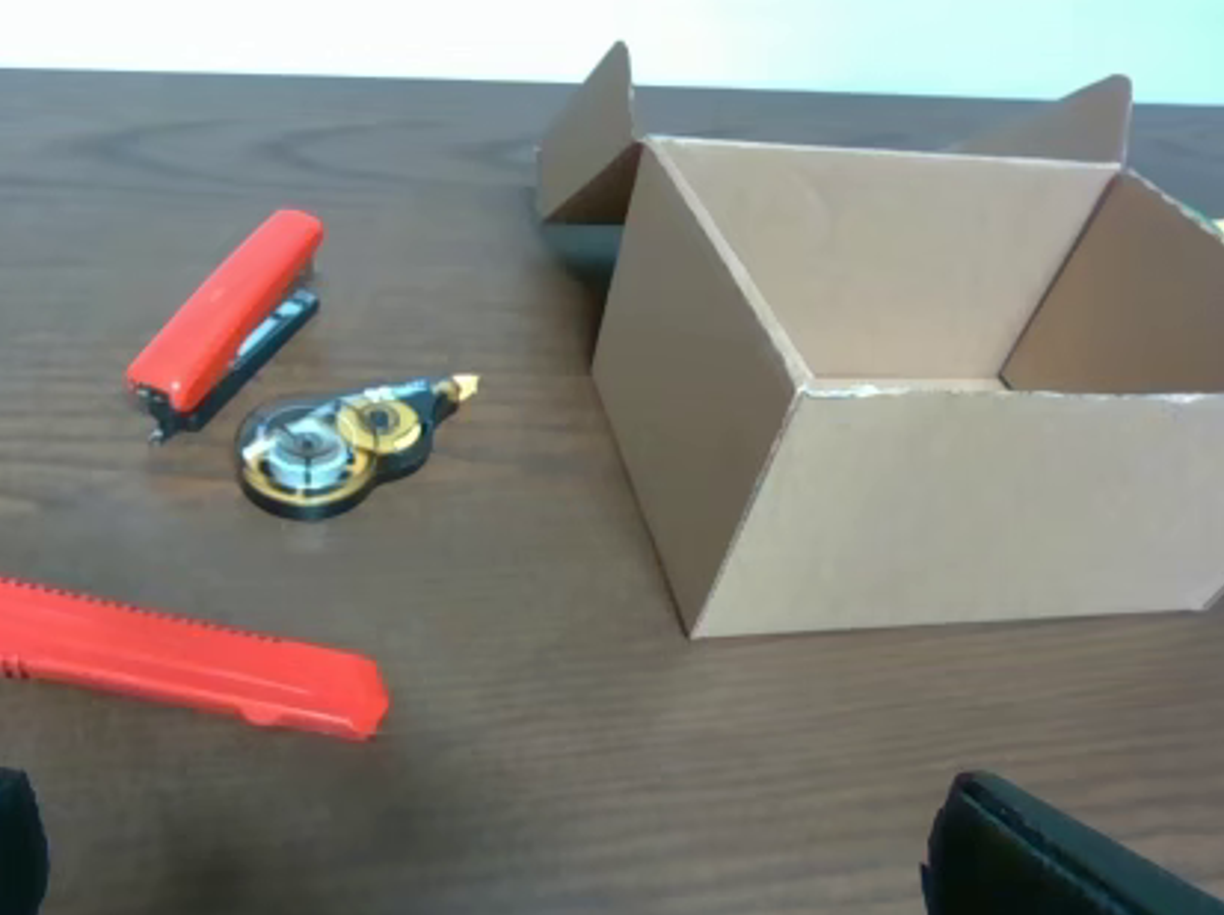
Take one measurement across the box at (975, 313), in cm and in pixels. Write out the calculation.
Physical span ≈ 16.9 cm
Edge pixels: (966, 144), (993, 620)
Span in pixels = √((993 - 966)² + (620 - 144)²) = 477 px
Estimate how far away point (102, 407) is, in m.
0.338
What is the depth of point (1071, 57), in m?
0.678
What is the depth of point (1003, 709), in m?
0.289
